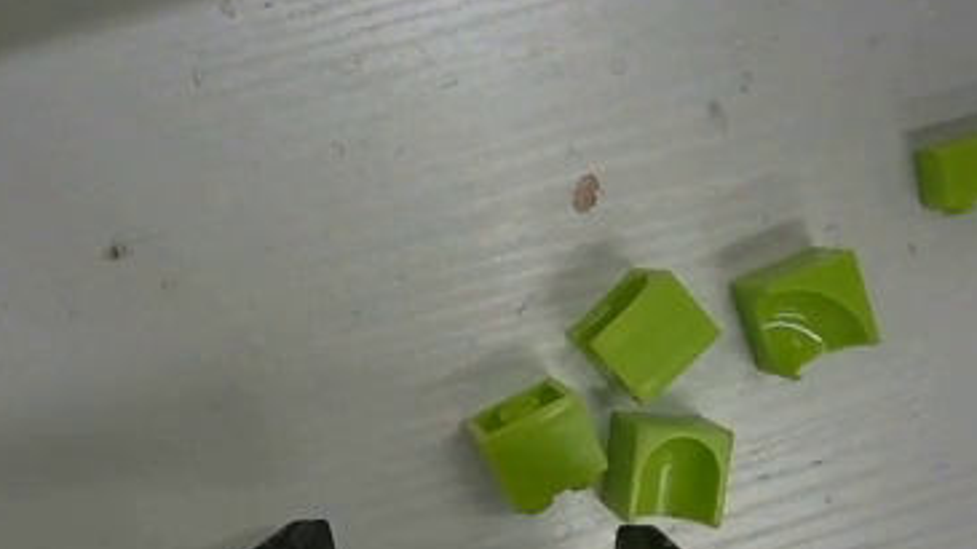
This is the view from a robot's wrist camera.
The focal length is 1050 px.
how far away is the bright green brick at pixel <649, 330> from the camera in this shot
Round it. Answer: ~15 cm
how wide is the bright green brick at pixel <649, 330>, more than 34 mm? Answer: No
